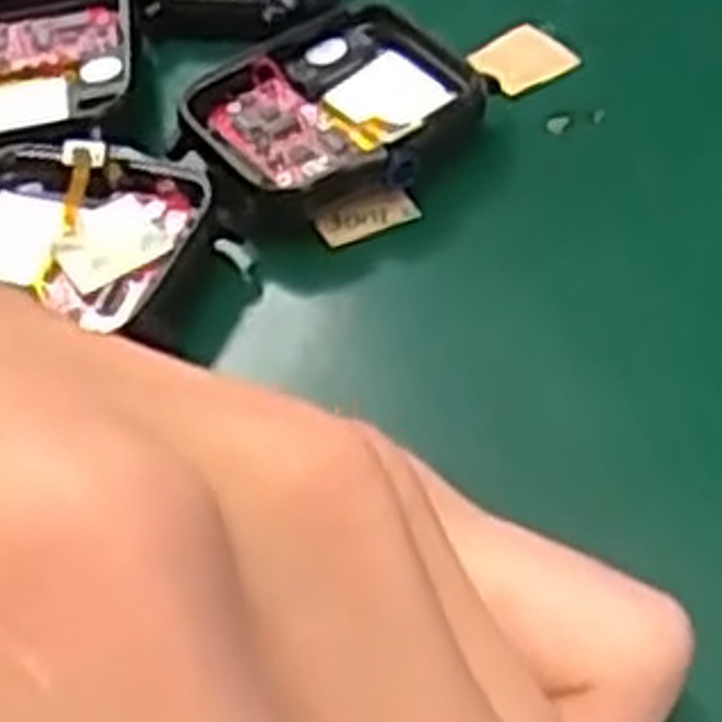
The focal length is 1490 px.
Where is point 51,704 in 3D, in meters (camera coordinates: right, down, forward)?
(-0.020, 0.022, 0.101)

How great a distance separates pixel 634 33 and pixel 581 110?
0.021 meters

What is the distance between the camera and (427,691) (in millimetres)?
119

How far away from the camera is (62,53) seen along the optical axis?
26.1 centimetres

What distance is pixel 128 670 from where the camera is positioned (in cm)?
10.2

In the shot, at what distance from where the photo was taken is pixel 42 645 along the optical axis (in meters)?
0.102

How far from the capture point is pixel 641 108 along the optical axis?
240 millimetres

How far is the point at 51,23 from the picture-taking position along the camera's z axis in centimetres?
26.6

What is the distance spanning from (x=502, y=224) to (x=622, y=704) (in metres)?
0.100

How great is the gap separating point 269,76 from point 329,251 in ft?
0.118

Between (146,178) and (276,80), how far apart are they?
0.097ft

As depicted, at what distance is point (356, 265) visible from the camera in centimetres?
23.0

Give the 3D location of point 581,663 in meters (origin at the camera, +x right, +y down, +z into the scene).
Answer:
(0.022, 0.031, 0.153)

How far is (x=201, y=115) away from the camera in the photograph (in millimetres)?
241

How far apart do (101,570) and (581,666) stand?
6.5 cm

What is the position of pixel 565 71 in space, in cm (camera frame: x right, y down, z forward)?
(3.5, -4.9, 24.9)

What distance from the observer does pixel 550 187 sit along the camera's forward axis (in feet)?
0.773

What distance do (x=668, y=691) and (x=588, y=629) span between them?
0.033ft
